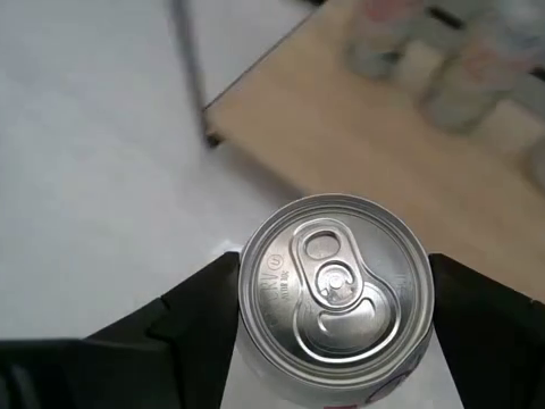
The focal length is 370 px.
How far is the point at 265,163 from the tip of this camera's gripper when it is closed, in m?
0.185

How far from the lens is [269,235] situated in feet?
0.347

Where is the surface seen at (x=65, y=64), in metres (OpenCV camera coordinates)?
(-0.194, -0.132, 0.360)

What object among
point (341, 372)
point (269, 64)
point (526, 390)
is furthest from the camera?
point (269, 64)

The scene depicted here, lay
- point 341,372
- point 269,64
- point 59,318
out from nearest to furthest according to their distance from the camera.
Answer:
point 341,372 → point 59,318 → point 269,64

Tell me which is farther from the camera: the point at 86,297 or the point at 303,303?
the point at 86,297

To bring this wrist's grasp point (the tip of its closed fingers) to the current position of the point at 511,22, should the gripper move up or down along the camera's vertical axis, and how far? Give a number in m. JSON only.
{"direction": "up", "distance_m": 0.127}

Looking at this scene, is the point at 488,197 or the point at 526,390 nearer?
the point at 526,390

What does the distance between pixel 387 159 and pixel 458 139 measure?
0.227 feet

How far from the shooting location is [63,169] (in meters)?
0.318

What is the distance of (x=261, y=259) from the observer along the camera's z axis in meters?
0.102

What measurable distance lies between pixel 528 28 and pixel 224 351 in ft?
0.790

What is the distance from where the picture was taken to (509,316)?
0.214 feet

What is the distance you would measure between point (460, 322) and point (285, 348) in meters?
0.042

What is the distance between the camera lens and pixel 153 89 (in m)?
0.358

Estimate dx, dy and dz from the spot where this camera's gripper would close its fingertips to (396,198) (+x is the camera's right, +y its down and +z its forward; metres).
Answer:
(0.077, -0.024, 0.169)

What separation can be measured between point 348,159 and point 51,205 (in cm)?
23.8

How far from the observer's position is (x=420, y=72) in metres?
0.327

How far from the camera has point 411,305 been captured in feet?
0.307

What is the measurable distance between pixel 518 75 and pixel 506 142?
0.091 meters

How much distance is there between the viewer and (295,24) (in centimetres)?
40.7

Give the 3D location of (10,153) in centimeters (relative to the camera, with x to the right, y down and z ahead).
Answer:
(-21.6, -4.2, 32.0)

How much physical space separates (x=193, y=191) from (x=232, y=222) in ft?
0.141

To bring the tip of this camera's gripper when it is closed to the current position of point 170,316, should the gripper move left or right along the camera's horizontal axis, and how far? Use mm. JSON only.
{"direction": "left", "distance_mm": 37}

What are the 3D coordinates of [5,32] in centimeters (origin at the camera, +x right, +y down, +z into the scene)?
(-25.4, -16.4, 36.9)

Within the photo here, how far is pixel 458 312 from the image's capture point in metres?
0.083

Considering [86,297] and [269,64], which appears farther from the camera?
[269,64]
